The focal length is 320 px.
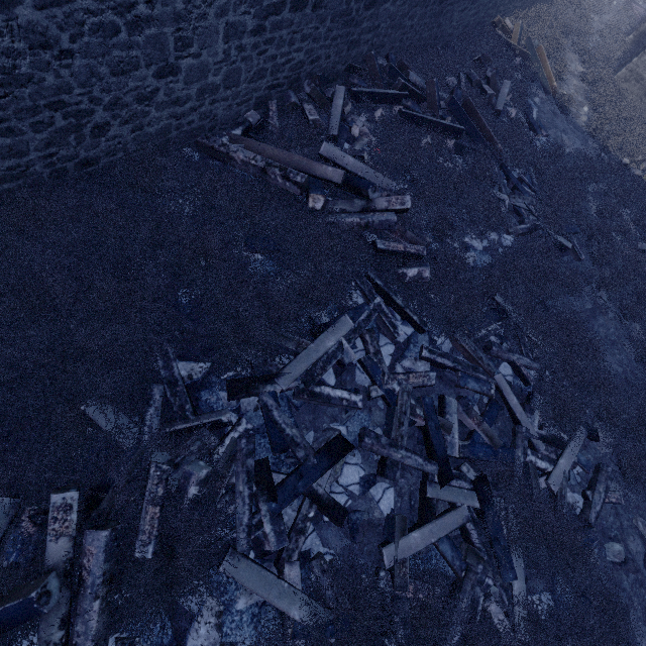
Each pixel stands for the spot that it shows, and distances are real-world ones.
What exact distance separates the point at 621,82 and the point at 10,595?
23157 millimetres

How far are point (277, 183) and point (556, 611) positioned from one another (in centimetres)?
691

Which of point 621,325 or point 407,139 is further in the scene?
point 621,325

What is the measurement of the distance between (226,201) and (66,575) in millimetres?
4192

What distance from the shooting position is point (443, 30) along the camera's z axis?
342 inches

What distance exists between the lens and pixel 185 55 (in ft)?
12.3

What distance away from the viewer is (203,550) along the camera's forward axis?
293 cm

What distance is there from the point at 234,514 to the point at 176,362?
5.61 ft

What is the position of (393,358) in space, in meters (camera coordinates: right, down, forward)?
(1.07, 0.55, 4.92)

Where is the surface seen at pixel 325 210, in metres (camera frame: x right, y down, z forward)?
(0.04, -1.74, 4.99)

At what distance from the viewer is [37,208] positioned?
3363 mm

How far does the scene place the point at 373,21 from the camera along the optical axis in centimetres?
601

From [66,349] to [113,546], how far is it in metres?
1.81

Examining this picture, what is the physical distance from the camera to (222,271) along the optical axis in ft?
13.0

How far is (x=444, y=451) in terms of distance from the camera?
173 inches

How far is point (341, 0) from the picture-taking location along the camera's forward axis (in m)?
4.96

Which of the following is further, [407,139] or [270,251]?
[407,139]

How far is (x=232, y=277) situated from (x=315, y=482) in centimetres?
265

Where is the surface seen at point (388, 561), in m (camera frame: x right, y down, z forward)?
(0.73, 2.68, 3.62)

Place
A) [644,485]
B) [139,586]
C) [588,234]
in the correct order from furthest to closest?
[588,234]
[644,485]
[139,586]

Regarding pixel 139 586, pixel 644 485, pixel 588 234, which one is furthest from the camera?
pixel 588 234

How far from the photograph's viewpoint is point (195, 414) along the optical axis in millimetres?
3582
